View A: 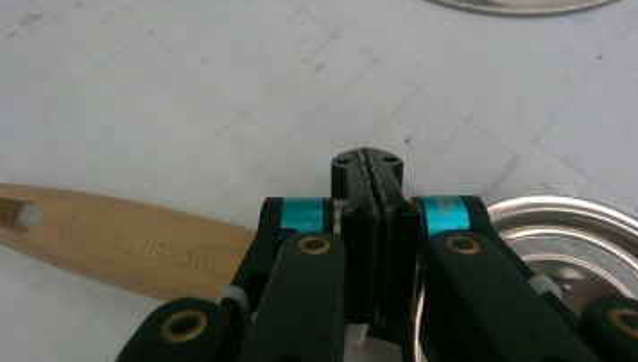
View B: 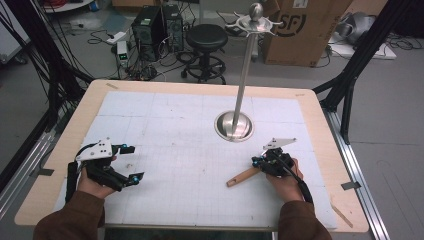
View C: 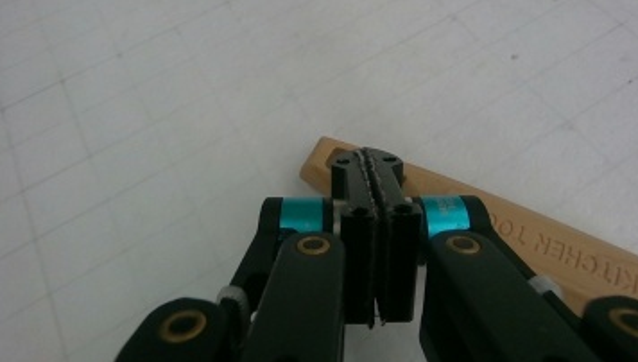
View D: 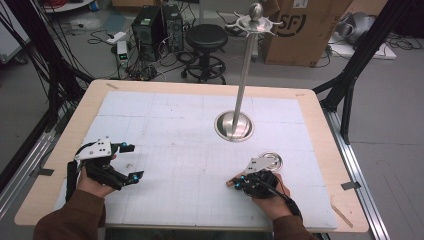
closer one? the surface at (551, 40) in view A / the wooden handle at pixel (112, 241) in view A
the wooden handle at pixel (112, 241) in view A
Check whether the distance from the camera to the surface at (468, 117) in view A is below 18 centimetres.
yep
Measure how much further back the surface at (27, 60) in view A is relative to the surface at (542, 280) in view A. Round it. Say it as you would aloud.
nine centimetres
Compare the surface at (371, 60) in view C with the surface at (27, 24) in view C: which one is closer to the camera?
the surface at (371, 60) in view C
